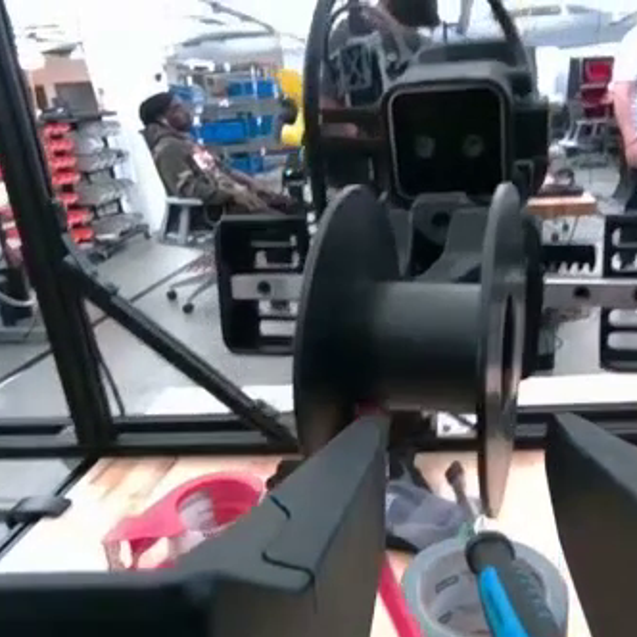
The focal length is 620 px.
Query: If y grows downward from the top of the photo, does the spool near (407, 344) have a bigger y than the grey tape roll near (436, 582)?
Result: no
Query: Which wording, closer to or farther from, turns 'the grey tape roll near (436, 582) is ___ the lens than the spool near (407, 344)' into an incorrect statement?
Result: closer to
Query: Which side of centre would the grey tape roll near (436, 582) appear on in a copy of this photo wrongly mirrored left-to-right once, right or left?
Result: left
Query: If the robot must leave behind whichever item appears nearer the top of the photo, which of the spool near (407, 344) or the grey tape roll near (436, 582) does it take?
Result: the grey tape roll
